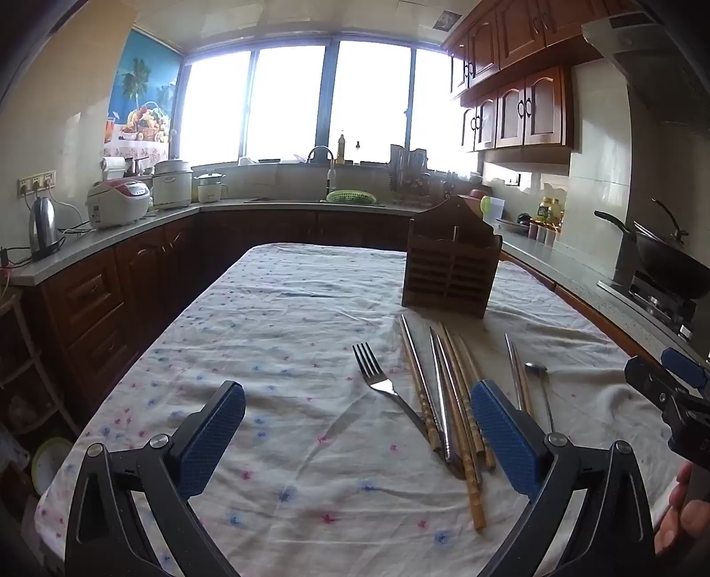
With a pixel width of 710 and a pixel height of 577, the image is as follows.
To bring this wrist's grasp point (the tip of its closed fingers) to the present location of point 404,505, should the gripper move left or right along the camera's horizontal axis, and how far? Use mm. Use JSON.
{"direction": "right", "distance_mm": 31}

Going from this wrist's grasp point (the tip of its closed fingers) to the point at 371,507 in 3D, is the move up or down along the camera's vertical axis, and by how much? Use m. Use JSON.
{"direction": "down", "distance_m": 0.100}

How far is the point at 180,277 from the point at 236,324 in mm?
1158

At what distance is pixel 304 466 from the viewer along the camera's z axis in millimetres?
171

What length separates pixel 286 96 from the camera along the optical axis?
163.4cm

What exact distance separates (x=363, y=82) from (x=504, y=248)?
5.834 feet

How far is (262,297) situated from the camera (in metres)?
0.417

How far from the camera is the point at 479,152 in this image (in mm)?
1503

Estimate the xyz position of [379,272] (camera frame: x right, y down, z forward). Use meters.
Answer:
(0.042, -0.064, 0.564)

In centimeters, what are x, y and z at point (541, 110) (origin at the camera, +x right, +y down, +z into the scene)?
(82.9, -87.9, 79.6)

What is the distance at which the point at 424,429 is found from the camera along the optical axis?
0.213 metres

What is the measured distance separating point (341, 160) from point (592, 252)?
1.628 m

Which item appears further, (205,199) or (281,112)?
(281,112)

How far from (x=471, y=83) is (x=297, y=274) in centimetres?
166.7

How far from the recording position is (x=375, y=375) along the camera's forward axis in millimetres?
274

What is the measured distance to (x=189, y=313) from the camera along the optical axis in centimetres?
35.1

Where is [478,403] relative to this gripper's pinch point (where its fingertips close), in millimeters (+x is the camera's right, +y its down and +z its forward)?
(50, 7, -29)

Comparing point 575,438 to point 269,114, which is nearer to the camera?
point 575,438

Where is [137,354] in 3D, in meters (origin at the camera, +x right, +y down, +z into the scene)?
(-0.923, 0.212, 0.847)

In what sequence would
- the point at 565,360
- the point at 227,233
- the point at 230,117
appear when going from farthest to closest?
the point at 230,117 → the point at 227,233 → the point at 565,360

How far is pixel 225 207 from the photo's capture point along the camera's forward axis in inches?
51.56

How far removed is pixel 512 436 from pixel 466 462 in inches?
5.40

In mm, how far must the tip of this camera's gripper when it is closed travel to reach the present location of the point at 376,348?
194

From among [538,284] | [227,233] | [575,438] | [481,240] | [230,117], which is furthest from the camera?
[230,117]

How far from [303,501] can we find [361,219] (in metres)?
1.376

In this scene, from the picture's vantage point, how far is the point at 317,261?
23.77 inches

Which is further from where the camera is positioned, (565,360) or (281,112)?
(281,112)
